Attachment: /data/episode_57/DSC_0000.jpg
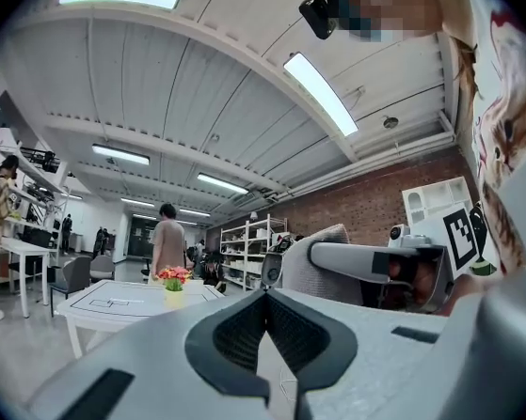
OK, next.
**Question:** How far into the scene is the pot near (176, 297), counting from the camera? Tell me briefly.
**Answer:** Around 57 cm.

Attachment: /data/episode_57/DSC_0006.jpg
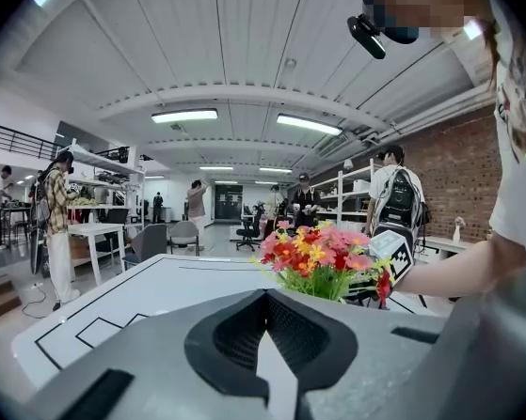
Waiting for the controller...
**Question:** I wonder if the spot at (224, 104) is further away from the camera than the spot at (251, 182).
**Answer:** no

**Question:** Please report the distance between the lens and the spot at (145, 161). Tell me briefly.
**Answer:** Roughly 475 cm from the viewpoint.

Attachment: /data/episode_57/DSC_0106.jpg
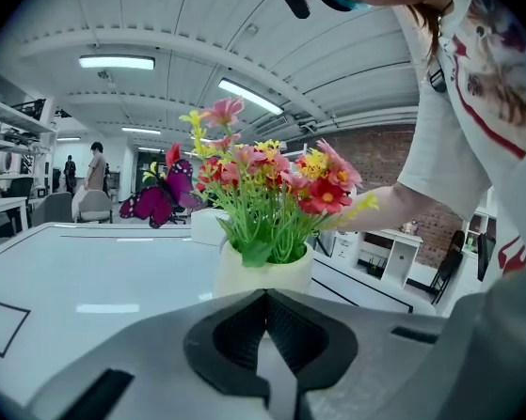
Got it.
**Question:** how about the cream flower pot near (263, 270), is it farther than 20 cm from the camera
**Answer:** no

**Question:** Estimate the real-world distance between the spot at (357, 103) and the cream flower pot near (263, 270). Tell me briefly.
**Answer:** Approximately 342 cm.

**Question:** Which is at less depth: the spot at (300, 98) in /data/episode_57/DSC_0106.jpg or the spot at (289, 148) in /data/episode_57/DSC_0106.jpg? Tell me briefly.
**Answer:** Going with the spot at (300, 98) in /data/episode_57/DSC_0106.jpg.

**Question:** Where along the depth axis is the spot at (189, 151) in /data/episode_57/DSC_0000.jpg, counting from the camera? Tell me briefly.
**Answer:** 250 cm, roughly.

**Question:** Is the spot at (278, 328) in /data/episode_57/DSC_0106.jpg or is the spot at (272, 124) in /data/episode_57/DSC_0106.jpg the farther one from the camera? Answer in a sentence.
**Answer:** The spot at (272, 124) in /data/episode_57/DSC_0106.jpg is the farther one.

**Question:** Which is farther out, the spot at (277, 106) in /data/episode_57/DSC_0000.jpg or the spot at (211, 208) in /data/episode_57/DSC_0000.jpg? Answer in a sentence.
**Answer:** The spot at (211, 208) in /data/episode_57/DSC_0000.jpg is deeper.

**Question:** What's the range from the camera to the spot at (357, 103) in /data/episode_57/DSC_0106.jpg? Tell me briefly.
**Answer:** 208 cm, roughly.

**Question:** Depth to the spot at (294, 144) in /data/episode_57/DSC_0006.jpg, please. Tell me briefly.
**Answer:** Roughly 401 cm.

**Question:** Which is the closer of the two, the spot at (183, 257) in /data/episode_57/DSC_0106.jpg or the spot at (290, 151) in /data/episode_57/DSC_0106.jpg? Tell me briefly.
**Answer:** The spot at (183, 257) in /data/episode_57/DSC_0106.jpg, it seems.

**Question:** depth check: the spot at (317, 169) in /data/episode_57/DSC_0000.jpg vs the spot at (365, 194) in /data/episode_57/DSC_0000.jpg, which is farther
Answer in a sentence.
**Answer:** The spot at (317, 169) in /data/episode_57/DSC_0000.jpg, it's more distant.

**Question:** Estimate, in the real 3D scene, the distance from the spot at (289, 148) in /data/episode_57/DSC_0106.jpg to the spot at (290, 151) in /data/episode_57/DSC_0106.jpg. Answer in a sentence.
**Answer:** That's roughly 16 cm.

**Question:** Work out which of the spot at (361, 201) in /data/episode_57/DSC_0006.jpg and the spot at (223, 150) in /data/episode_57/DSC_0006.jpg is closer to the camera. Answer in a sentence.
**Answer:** It looks like the spot at (361, 201) in /data/episode_57/DSC_0006.jpg is nearer.

